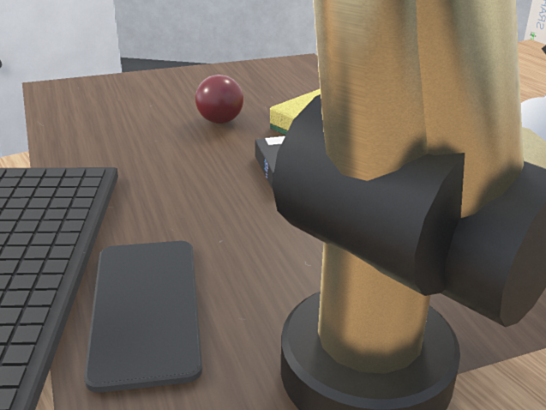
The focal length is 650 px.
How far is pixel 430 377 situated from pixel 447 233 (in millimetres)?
109

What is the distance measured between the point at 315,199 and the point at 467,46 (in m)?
0.113

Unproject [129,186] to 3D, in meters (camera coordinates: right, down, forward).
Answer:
(-0.142, -0.018, 0.651)

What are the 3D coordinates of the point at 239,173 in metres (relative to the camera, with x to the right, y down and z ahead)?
(-0.034, -0.032, 0.676)

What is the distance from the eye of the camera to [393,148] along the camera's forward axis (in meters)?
0.306

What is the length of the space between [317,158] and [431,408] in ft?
0.553

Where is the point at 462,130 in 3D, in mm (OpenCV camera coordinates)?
(87, -34, 298)

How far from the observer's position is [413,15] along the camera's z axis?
26.7cm

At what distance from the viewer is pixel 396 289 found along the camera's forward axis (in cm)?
35.8

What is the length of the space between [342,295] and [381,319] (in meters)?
0.026

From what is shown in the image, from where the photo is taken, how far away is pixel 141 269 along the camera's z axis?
1.711ft

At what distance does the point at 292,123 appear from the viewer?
35.5 centimetres

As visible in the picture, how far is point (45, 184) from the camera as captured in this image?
0.618 meters

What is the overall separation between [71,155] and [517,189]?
51.2 cm

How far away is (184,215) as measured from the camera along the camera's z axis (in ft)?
1.988

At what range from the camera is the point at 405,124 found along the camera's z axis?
0.298 meters

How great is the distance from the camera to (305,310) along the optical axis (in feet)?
1.445
